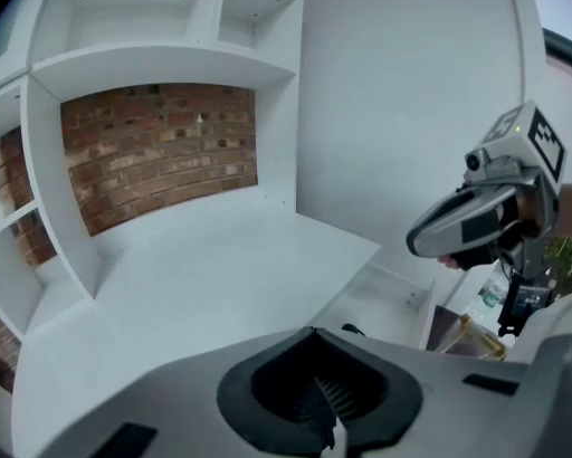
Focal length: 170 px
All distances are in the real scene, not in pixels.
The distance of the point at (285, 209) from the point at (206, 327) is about 22.0 inches.
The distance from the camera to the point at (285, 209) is 29.0 inches.
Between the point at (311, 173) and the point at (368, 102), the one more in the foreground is the point at (368, 102).
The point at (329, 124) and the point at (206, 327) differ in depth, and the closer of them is the point at (206, 327).
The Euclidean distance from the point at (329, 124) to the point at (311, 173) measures 11.6 inches.
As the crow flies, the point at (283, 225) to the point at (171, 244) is 15.0 inches.
